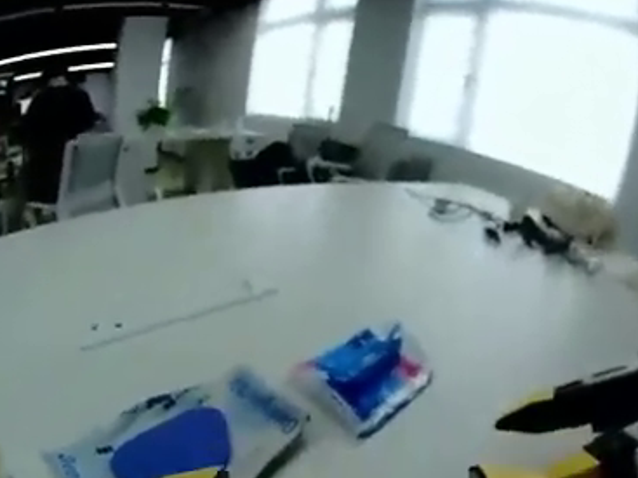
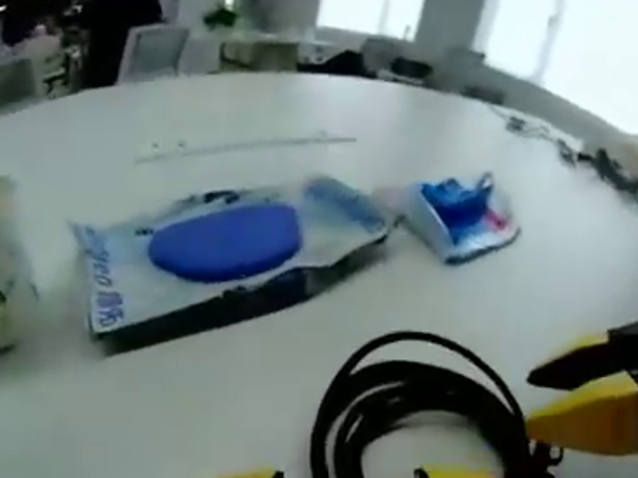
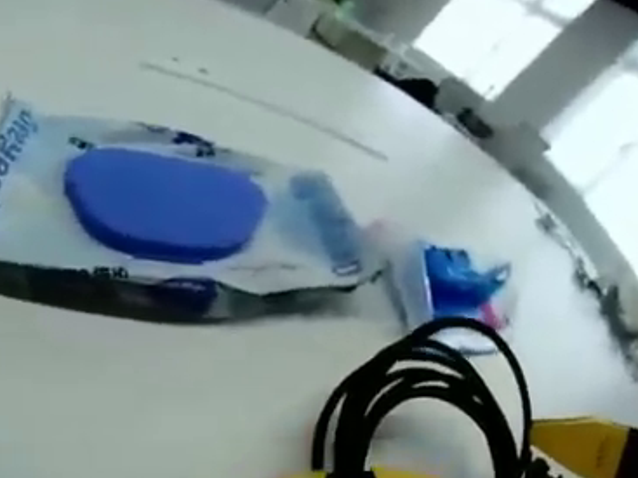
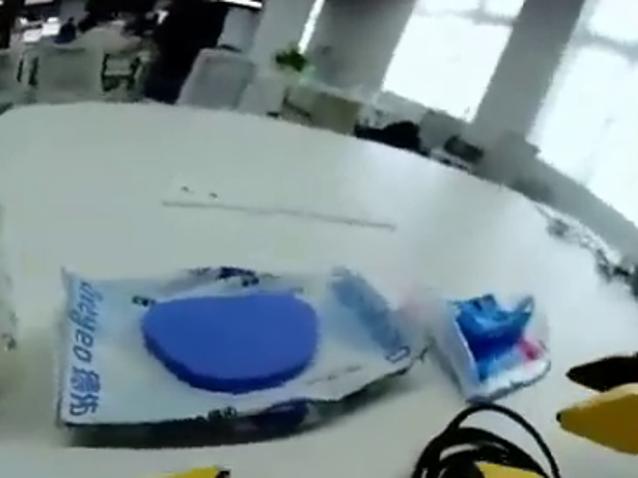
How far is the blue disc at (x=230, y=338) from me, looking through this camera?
The camera is 20.1 cm from the blue disc at (x=230, y=338).
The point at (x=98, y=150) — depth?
46.4 cm.
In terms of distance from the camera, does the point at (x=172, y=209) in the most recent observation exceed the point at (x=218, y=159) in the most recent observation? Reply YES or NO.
NO
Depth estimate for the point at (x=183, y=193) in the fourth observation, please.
About 38.9 cm from the camera.
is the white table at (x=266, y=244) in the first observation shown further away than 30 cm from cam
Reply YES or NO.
YES
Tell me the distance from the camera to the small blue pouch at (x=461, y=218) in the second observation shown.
The camera is 32.6 cm from the small blue pouch at (x=461, y=218) in the second observation shown.
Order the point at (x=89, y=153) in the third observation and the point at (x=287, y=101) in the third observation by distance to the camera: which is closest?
The point at (x=89, y=153) in the third observation is closer to the camera.
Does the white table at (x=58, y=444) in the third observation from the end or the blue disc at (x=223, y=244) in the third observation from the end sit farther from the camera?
That's the blue disc.
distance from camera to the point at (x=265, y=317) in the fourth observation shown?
It's about 22.6 cm away.
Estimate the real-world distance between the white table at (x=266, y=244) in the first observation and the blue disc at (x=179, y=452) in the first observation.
Straight line: 49.6 cm.
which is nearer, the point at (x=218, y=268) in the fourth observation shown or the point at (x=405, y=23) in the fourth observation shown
The point at (x=218, y=268) in the fourth observation shown is in front.
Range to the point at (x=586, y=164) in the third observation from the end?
Maybe 91.2 cm.
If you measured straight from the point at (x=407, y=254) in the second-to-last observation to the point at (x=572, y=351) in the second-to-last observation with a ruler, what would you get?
36.4 cm or so.
